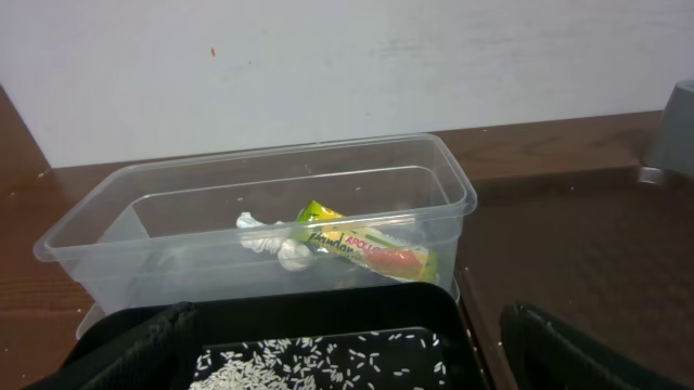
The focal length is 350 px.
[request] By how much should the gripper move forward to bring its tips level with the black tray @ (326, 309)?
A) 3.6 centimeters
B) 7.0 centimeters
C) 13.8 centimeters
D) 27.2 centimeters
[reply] C
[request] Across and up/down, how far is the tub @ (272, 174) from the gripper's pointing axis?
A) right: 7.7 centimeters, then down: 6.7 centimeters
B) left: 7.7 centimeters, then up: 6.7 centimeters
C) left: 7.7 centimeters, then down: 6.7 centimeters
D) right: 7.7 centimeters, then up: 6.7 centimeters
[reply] C
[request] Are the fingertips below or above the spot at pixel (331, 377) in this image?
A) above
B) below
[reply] A
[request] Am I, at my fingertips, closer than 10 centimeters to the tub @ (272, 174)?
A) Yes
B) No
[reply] B
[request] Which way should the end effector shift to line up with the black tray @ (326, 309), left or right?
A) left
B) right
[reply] A
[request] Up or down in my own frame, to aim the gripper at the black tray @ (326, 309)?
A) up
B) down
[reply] B
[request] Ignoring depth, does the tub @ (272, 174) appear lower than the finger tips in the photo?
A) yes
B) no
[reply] B
